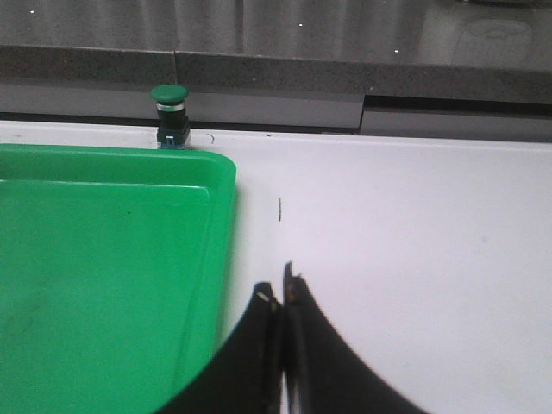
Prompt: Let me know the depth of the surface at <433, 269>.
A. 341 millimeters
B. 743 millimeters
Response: A. 341 millimeters

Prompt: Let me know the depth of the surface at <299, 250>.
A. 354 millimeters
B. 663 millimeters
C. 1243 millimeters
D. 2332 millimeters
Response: A. 354 millimeters

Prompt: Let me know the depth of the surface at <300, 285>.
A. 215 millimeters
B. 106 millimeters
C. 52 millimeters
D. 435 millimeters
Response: B. 106 millimeters

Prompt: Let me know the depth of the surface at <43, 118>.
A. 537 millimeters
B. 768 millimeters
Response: A. 537 millimeters

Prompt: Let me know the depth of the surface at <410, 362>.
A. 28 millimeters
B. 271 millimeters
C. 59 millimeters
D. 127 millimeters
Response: B. 271 millimeters

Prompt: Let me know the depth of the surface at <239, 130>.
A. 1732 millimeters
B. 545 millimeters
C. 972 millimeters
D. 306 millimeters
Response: B. 545 millimeters

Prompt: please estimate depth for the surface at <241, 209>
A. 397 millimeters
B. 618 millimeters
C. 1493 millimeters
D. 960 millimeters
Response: A. 397 millimeters

